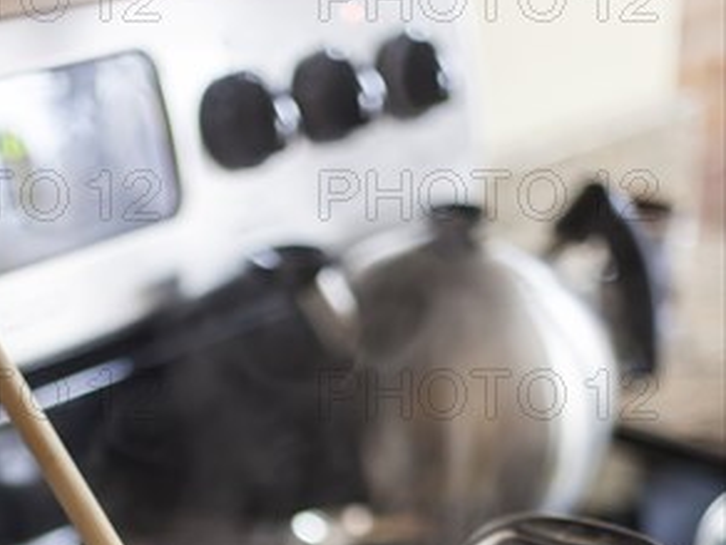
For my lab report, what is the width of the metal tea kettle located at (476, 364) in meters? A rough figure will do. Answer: Edge to edge, the metal tea kettle located at (476, 364) spans 0.2 metres.
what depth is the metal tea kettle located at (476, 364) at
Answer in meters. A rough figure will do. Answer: The z-distance from the camera to the metal tea kettle located at (476, 364) is 1.3 metres.
